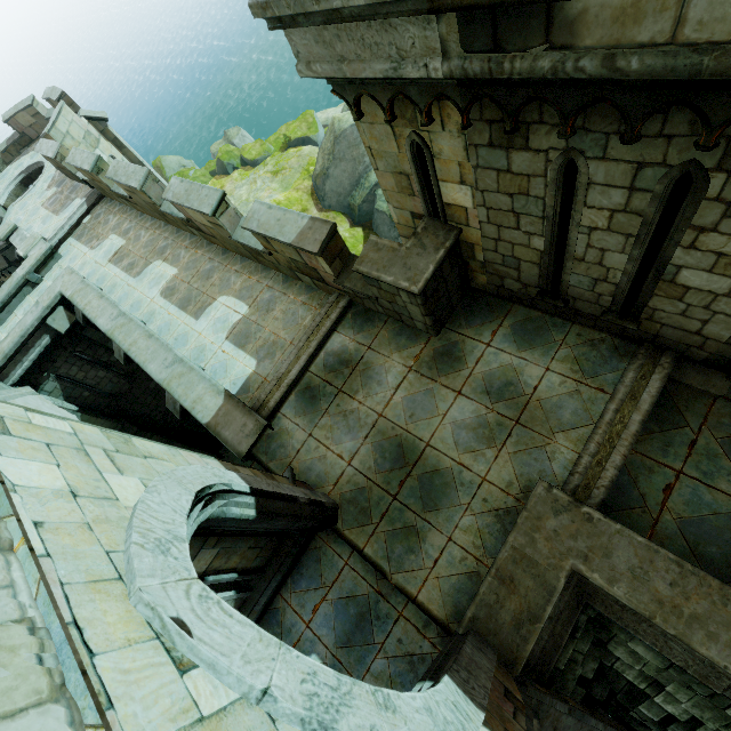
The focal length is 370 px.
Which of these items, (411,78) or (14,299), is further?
(14,299)

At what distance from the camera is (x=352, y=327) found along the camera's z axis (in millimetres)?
7508

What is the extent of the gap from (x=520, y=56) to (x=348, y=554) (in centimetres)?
630

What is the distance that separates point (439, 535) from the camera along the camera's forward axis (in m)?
5.38

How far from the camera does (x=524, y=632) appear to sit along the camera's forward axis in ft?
13.5

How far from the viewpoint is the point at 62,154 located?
1442 centimetres

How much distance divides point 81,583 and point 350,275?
20.1 feet

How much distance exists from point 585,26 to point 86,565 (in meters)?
4.45

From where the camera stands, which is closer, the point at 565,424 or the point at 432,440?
the point at 565,424

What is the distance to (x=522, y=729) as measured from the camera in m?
3.00

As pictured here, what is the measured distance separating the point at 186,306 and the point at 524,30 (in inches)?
383

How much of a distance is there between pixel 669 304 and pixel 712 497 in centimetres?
244

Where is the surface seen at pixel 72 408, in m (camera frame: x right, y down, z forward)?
(-11.03, 1.61, 13.77)

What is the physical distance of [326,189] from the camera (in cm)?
2409

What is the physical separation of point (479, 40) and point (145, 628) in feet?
14.7

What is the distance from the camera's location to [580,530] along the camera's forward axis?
4309 millimetres

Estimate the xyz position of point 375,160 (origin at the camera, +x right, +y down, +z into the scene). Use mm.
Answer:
(144, -3035, 5410)

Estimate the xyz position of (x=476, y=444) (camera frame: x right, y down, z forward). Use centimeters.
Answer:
(174, 124, 570)

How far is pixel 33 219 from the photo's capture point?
16.2 metres

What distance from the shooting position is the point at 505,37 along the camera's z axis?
2859mm

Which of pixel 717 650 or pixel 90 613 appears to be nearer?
pixel 90 613

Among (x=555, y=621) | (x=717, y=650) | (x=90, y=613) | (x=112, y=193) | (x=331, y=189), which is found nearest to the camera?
(x=90, y=613)

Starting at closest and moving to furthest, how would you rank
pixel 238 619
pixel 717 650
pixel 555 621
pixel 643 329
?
pixel 238 619 → pixel 717 650 → pixel 555 621 → pixel 643 329
